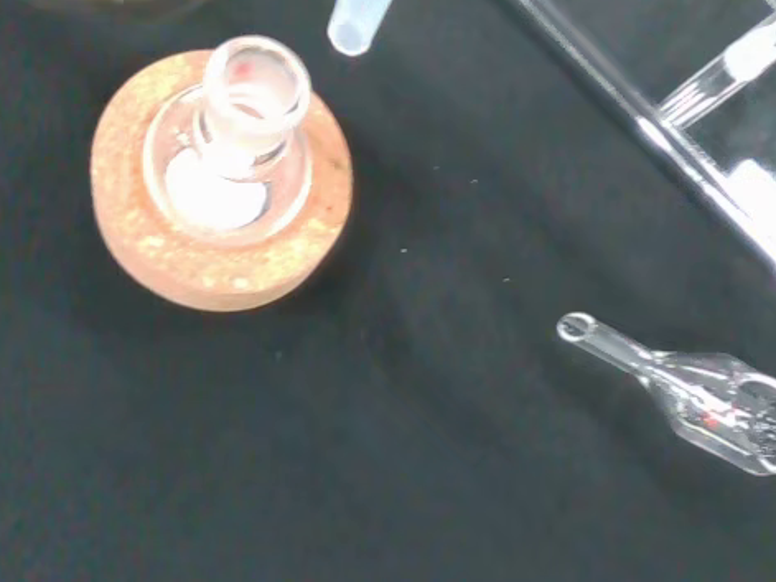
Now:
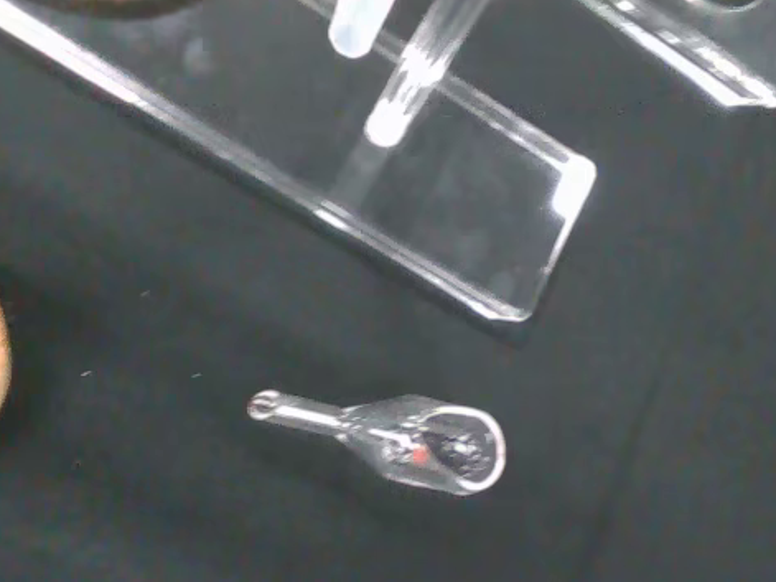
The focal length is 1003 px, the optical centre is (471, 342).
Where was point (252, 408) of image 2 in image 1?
[562, 326]
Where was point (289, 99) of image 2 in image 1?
[650, 9]
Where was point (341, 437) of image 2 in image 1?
[644, 380]
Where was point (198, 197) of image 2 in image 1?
[542, 92]
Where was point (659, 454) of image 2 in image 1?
out of view
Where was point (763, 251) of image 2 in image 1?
out of view
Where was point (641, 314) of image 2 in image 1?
out of view
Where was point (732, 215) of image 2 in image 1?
out of view
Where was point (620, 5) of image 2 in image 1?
out of view
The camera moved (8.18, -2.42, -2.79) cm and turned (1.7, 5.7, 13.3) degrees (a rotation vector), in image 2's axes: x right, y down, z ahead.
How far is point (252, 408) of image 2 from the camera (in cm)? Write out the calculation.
In image 1: (562, 326)
Lens distortion: small
Corrected for the turn = (562, 326) rotated by (-1.7, -5.7, -13.3) degrees = (460, 347)
Parallax in x = 460 - 252 = 208 px
Pixels from centre = 460 - 471 = -11 px
Depth = (focal length * move right - pixels from centre * move ahead) / parallax = (1003 * 8.18 - (-11) * (-2.79)) / 208 = (8204.54 - 30.69) / 208 = 8173.85 / 208 = 39.3 cm
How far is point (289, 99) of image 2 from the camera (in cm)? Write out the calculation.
In image 1: (650, 9)
Lens distortion: small
Corrected for the turn = (650, 9) rotated by (-1.7, -5.7, -13.3) degrees = (472, 24)
Parallax in x = 472 - 289 = 183 px
Pixels from centre = 472 - 471 = 1 px
Depth = (focal length * move right - pixels from centre * move ahead) / parallax = (1003 * 8.18 - 1 * (-2.79)) / 183 = (8204.54 - (-2.79)) / 183 = 8207.33 / 183 = 44.8 cm
